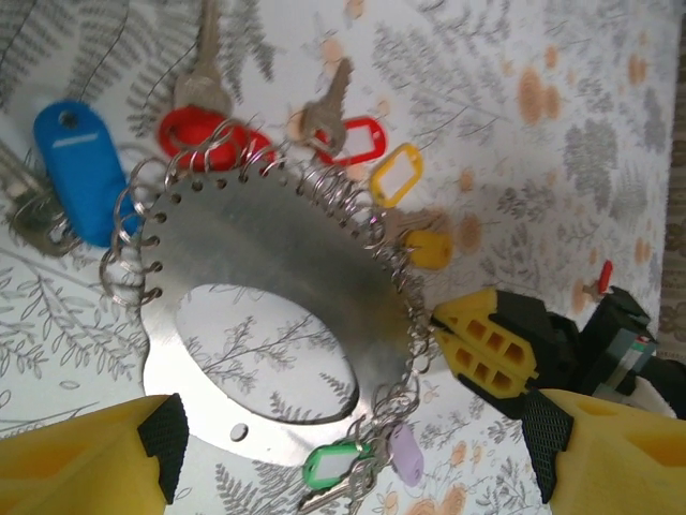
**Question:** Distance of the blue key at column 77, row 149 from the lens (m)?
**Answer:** 0.136 m.

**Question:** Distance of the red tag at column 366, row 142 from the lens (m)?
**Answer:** 0.226 m.

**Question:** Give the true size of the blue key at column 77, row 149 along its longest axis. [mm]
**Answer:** 45 mm.

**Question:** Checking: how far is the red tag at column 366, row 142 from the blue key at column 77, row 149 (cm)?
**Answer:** 13.6 cm.

